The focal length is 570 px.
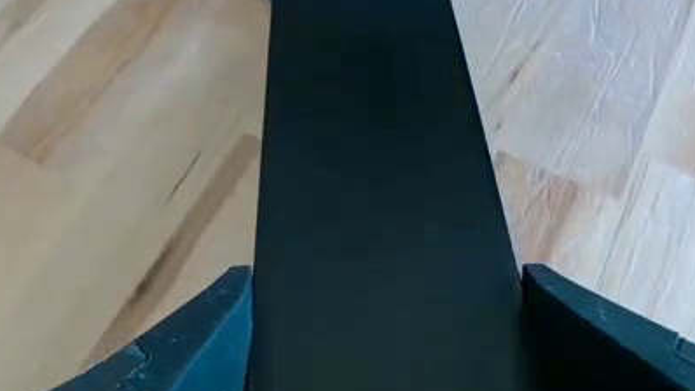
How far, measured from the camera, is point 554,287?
0.10 meters

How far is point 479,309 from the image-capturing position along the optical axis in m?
0.09

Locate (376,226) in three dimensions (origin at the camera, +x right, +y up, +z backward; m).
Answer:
(0.005, -0.006, -0.104)

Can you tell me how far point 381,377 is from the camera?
8.7cm

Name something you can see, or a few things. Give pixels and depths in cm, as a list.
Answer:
- stiff black cover strip (367,147): 11.6 cm

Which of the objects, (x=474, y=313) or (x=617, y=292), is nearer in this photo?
(x=474, y=313)

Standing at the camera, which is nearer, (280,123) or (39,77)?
(280,123)

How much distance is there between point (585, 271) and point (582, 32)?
9.8 centimetres

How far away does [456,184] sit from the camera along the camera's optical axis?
0.11 metres

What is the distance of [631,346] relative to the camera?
0.07 m

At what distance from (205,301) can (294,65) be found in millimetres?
66

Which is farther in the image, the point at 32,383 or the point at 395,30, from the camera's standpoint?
the point at 32,383

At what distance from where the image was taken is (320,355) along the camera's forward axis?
90 mm

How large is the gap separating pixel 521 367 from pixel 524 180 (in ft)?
0.39

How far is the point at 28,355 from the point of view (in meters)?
0.18

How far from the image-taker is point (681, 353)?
71mm

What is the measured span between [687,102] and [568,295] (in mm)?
153

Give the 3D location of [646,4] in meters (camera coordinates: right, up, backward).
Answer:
(0.119, 0.076, -0.226)
